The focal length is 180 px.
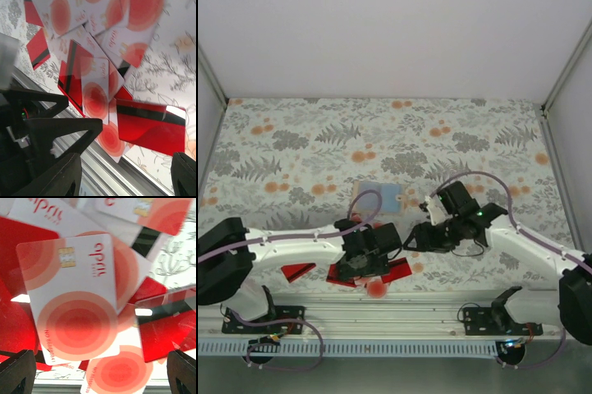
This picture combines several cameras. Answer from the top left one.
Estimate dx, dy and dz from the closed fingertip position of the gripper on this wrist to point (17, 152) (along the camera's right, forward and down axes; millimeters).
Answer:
(-77, 49, 6)

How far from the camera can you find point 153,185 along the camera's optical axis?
199 millimetres

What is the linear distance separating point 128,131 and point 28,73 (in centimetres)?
29.0

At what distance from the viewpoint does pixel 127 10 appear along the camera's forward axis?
0.574 ft

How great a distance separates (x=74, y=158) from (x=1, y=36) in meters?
0.103

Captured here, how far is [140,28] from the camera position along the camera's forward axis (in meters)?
0.168

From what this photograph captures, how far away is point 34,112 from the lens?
403 mm

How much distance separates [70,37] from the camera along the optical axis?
0.260 m

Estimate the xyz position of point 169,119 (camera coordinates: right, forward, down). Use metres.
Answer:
(0.071, 0.165, 0.022)

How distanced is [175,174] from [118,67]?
0.139m

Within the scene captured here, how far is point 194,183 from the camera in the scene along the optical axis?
2.35 inches

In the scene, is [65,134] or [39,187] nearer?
[39,187]

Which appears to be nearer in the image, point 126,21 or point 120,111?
point 126,21

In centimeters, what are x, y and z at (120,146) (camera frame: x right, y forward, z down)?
(3.0, 22.8, 6.4)

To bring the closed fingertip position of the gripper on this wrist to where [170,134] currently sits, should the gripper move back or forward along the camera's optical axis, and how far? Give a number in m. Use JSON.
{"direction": "forward", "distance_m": 0.074}

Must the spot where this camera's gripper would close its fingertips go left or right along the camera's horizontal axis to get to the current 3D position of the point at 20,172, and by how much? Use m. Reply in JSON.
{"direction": "left", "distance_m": 0.074}

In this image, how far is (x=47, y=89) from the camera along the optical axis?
35.5 centimetres

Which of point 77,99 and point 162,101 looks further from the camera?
point 77,99

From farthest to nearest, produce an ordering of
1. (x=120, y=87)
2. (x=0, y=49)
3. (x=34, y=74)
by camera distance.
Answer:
(x=34, y=74)
(x=120, y=87)
(x=0, y=49)

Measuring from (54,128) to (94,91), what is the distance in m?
0.106

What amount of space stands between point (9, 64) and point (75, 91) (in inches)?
5.49

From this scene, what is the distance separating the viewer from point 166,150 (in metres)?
0.175

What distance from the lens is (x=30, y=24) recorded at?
0.349m

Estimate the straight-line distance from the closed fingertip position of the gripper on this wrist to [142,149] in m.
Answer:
0.117

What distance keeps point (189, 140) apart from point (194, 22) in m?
0.104

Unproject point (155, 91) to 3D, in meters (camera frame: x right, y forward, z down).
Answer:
(0.058, 0.172, -0.007)

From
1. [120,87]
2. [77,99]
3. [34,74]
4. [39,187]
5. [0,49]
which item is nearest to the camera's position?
[39,187]
